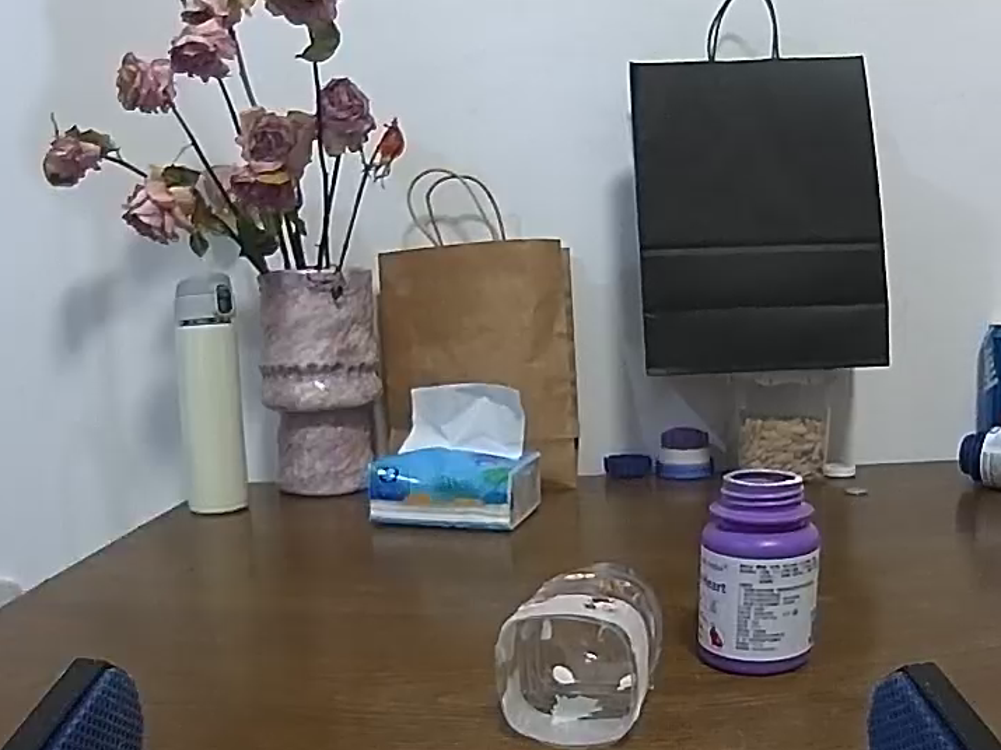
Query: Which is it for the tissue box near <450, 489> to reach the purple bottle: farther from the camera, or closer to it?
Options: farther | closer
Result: closer
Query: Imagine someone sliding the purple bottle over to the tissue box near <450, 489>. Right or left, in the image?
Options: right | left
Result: left
